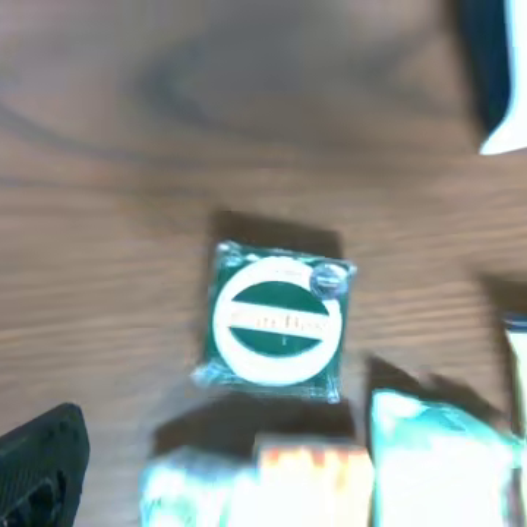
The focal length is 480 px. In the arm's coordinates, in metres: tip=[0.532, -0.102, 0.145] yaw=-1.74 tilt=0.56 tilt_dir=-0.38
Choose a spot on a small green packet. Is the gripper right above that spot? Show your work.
Small green packet: pixel (277, 314)
Where the gripper would land: (266, 363)
Gap right in the picture ~ 0.004 m
Gap up in the picture ~ 0.022 m
Picture right, in the arm's axes = (cos(yaw), sin(yaw)) = (cos(-1.74), sin(-1.74)) = (-0.168, -0.986)
Picture up, in the arm's axes = (-sin(yaw), cos(yaw)) = (0.986, -0.168)
Move = gap right * picture right + gap up * picture up = 0.004 * (-0.168, -0.986) + 0.022 * (0.986, -0.168) = (0.021, -0.008) m
New position = tip + move = (0.532, -0.102) + (0.021, -0.008) = (0.553, -0.110) m
Distance to move = sqrt(0.021**2 + (-0.008)**2) = 0.022 m
Lined up (within 0.02 m)? 0.022 >= 0.02, so no
